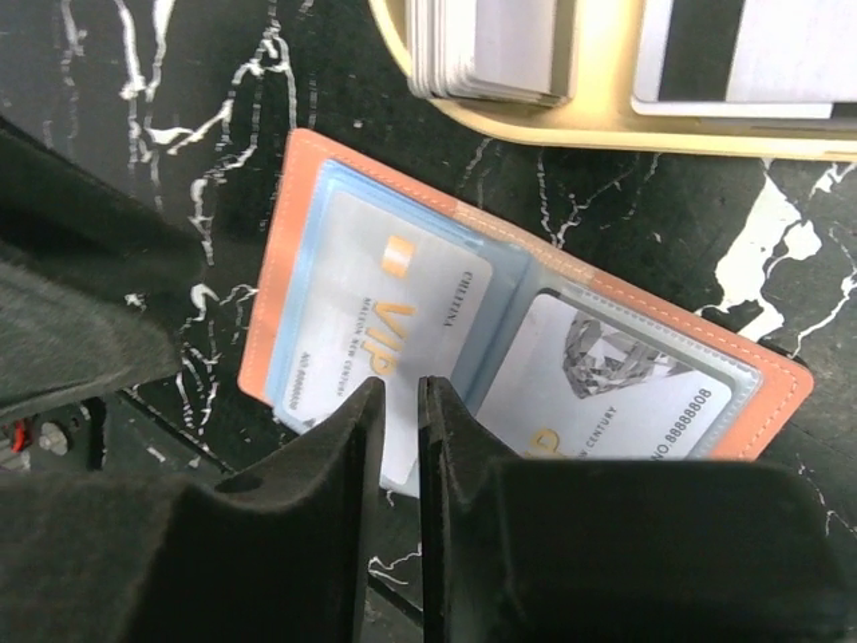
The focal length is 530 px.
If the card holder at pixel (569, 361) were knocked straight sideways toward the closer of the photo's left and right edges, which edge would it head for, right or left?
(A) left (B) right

B

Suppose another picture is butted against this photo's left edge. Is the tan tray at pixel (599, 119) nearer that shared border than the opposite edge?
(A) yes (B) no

B

